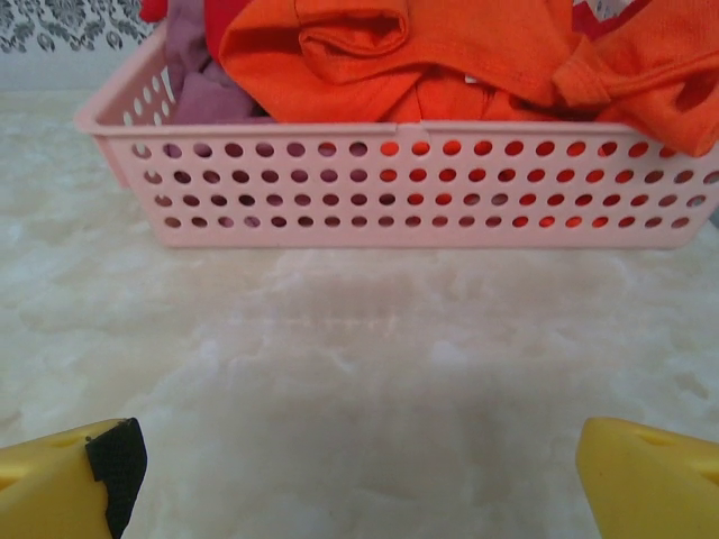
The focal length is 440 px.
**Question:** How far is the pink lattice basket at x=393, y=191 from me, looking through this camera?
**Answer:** 224 mm

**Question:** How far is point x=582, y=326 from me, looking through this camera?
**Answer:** 219 mm

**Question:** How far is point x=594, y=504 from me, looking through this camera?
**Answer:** 89 mm

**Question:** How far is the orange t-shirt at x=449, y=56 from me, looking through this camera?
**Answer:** 209 mm

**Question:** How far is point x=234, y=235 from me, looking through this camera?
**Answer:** 248 mm

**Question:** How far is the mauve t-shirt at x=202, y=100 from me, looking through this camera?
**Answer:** 243 mm

